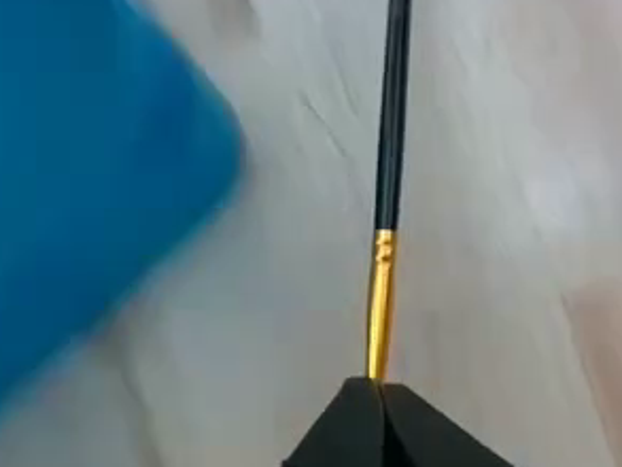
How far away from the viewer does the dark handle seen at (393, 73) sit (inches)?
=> 6.1
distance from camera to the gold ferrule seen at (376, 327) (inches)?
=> 5.9
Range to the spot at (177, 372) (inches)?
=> 6.4
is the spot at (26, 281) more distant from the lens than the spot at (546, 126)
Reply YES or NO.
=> YES.
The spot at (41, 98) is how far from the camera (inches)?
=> 7.0
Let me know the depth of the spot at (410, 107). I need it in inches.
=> 6.0
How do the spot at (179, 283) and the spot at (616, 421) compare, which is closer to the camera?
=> spot at (616, 421)
